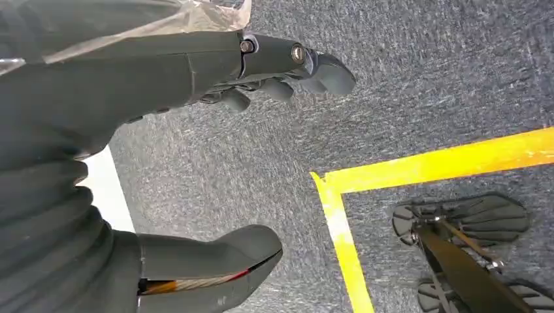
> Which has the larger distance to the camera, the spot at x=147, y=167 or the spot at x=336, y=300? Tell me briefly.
That's the spot at x=147, y=167.
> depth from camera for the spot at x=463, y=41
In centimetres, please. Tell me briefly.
Around 51.6 centimetres.
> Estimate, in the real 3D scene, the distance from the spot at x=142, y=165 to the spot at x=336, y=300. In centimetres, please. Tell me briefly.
The distance is about 103.1 centimetres.
